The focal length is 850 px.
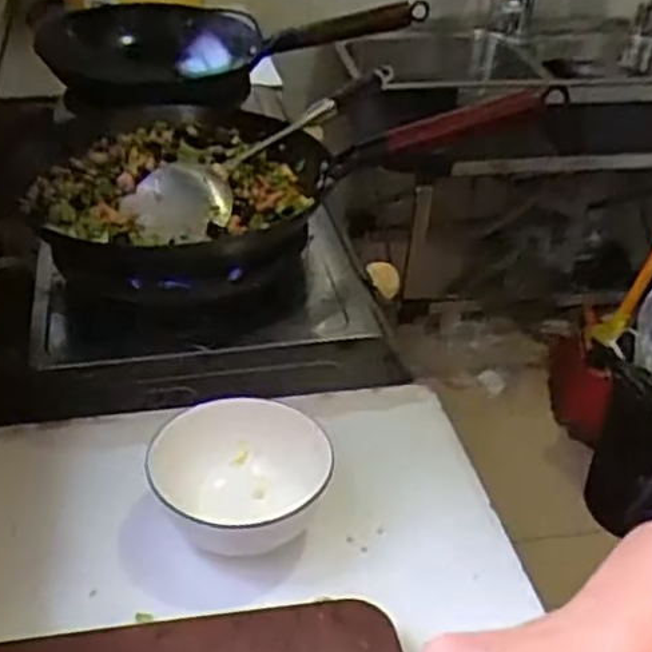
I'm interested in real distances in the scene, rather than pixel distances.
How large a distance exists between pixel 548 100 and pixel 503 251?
70.8 cm

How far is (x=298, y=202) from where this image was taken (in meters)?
0.834

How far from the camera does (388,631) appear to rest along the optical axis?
51.5 cm

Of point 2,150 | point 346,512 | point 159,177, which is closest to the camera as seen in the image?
point 346,512

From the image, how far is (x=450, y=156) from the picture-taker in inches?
72.58

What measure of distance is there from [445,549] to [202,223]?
1.228ft

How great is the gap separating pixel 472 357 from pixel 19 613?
1.884 metres

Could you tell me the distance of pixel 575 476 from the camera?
2025 millimetres

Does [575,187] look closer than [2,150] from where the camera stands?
No

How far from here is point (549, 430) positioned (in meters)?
2.167

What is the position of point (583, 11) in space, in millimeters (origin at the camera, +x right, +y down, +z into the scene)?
(707, -859, 2476)

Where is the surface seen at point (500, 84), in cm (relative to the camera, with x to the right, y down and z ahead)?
(35.5, -48.7, 181.3)

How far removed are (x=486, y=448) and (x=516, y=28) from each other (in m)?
1.106

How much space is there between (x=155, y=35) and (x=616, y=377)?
3.405 feet

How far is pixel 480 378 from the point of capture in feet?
7.480

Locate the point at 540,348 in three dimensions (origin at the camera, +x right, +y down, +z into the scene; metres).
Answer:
(0.611, 0.067, 2.459)

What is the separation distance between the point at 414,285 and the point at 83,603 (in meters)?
2.023

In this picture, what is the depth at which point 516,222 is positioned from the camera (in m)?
2.370

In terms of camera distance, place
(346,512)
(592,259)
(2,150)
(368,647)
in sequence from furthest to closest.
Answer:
1. (592,259)
2. (2,150)
3. (346,512)
4. (368,647)

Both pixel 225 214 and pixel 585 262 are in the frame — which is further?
pixel 585 262

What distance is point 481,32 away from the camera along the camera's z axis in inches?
91.50

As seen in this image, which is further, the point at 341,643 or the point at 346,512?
the point at 346,512

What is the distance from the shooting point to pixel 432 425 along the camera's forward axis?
745 millimetres
